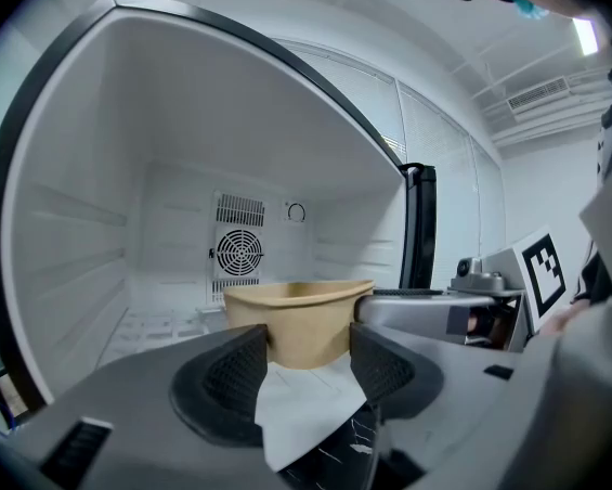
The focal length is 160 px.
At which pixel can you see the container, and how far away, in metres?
[300, 321], 0.083 metres

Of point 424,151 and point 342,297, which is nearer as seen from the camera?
point 342,297

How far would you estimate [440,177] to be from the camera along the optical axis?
0.931 meters

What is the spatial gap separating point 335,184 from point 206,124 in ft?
0.723

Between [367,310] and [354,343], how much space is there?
0.025m

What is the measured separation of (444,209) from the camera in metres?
0.942

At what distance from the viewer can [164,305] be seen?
196 millimetres

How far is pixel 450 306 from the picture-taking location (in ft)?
0.267

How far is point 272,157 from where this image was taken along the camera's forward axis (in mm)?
205

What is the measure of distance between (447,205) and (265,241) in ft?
4.314

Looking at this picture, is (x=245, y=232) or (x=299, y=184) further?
(x=299, y=184)

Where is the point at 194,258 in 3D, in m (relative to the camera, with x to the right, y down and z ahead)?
(-0.178, 0.021, 0.229)

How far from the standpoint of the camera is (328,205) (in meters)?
0.360

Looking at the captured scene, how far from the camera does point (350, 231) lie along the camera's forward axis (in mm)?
315

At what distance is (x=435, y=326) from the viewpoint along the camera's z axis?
8.4 cm

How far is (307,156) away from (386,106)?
1.125 metres

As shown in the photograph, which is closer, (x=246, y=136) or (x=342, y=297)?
(x=342, y=297)

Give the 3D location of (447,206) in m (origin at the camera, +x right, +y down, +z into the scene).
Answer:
(1.034, -0.282, 0.953)
